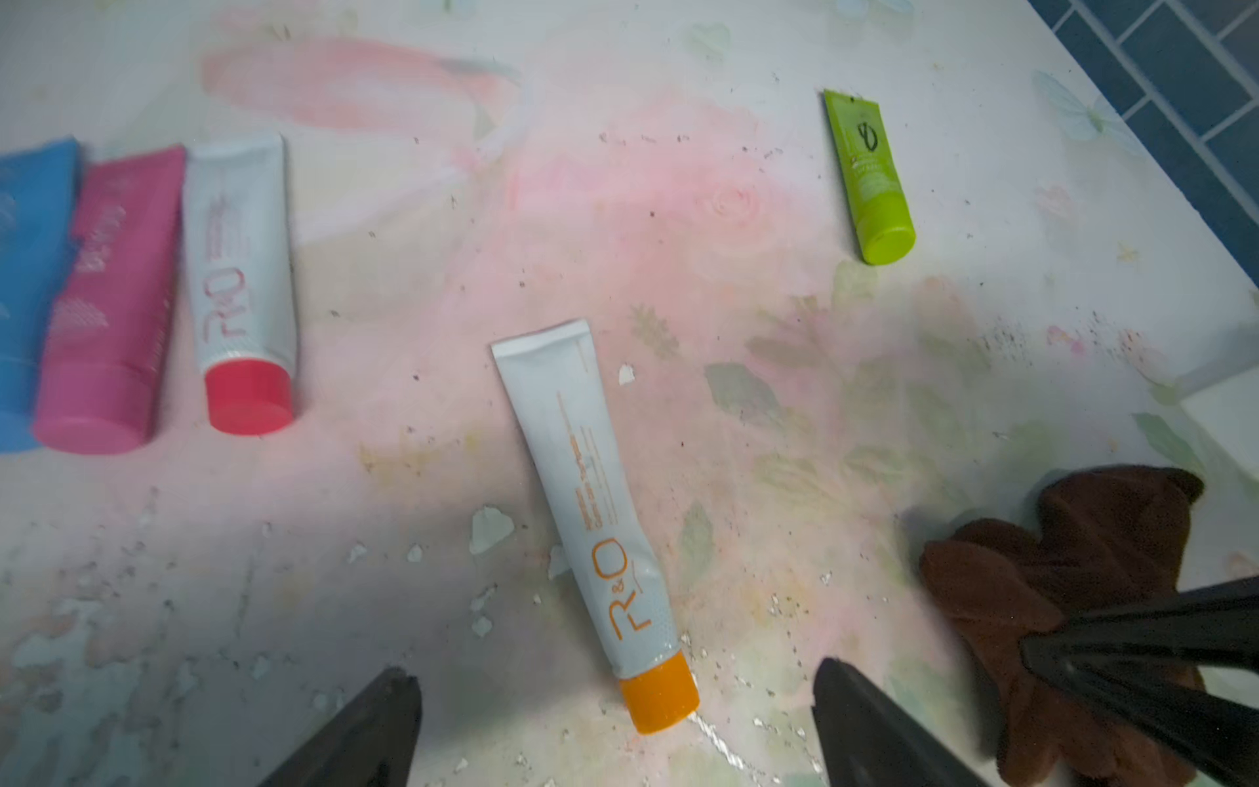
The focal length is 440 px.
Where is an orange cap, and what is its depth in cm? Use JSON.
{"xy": [661, 696], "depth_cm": 16.9}
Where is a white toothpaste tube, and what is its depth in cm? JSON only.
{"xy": [592, 505], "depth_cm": 20.5}
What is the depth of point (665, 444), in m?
0.22
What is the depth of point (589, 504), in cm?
20.5
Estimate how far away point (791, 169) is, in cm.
30.6
